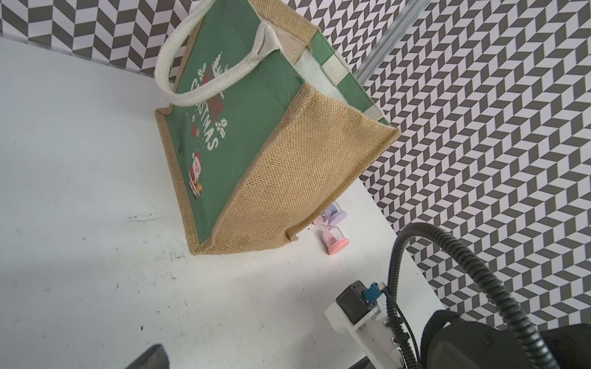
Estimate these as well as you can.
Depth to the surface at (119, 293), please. 247 mm.
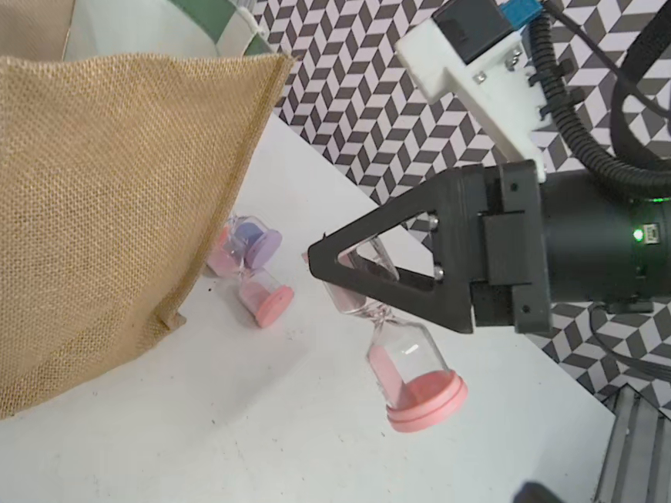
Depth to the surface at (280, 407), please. 418 mm.
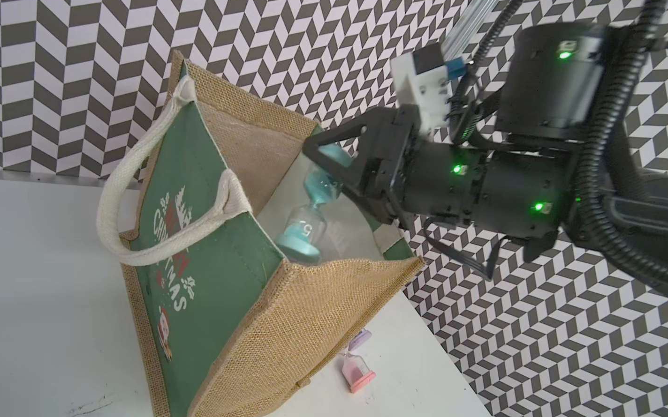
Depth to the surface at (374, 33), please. 584 mm.
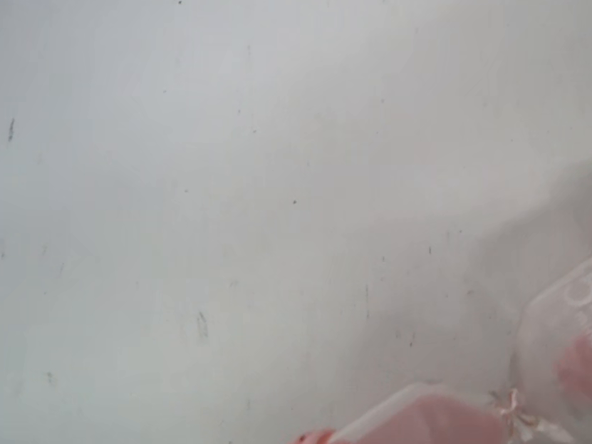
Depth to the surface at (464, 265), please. 136 mm.
